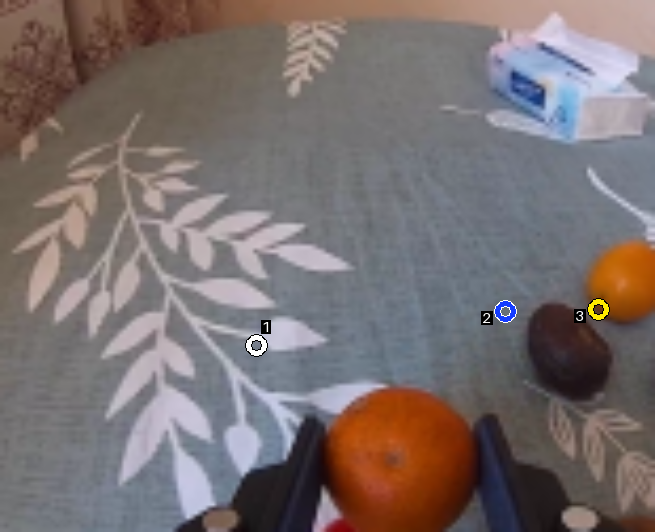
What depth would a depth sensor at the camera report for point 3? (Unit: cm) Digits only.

21.0

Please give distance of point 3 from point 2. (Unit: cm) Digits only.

5.0

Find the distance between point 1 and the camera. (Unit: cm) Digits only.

20.8

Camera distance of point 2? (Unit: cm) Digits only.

21.4

